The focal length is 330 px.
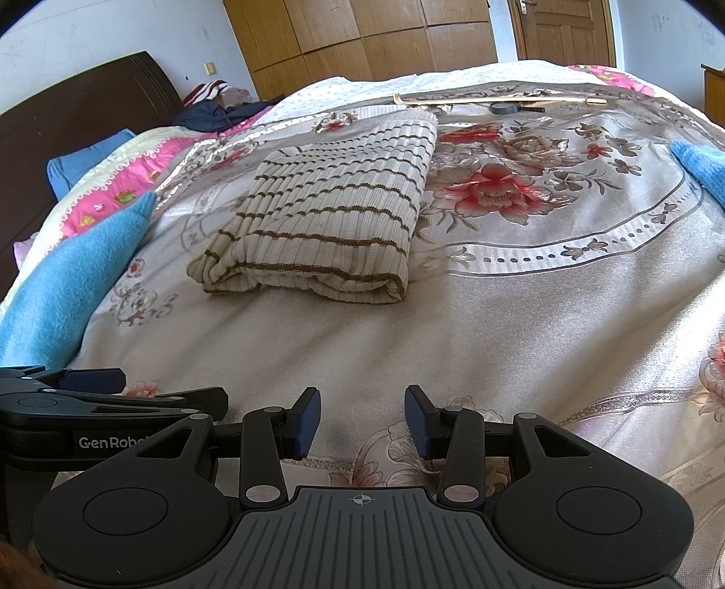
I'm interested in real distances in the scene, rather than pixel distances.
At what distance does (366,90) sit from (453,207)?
2.894 feet

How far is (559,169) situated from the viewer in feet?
0.992

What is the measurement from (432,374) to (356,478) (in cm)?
6.8

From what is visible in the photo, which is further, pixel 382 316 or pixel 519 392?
pixel 382 316

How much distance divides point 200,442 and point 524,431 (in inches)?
3.16

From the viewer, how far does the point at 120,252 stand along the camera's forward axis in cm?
37.3

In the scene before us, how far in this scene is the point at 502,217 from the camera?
259 millimetres

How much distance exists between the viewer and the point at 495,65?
82.4cm

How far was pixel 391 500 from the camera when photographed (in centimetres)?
5.6

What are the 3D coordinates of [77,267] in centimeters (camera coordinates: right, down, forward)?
(-37.2, -5.9, 32.0)

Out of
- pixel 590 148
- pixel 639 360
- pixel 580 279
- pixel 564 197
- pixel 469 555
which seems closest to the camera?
pixel 469 555

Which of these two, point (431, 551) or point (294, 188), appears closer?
point (431, 551)

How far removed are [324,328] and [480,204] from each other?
0.182 m

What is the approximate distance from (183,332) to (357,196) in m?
0.176

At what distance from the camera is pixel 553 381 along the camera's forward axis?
15.2cm

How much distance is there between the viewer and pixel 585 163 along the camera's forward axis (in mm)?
292

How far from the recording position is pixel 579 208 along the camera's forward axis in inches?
9.78

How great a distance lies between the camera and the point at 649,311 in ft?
0.523

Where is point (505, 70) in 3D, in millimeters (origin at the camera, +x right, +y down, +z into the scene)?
(439, -749, 780)

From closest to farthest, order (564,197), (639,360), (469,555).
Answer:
(469,555)
(639,360)
(564,197)

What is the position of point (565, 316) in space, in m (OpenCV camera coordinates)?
(0.122, 0.003, 0.178)

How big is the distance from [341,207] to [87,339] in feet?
1.022

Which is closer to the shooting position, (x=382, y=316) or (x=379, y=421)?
(x=379, y=421)
